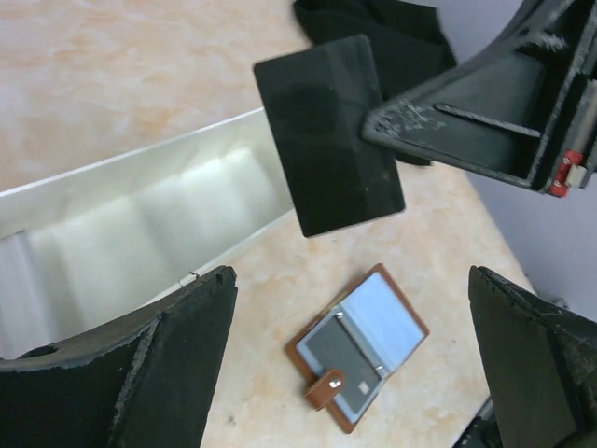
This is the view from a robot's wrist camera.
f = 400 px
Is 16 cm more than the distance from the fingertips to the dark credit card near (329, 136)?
Yes.
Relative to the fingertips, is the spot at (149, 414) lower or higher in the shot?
Lower.
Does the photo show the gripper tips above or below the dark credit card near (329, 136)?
Below.
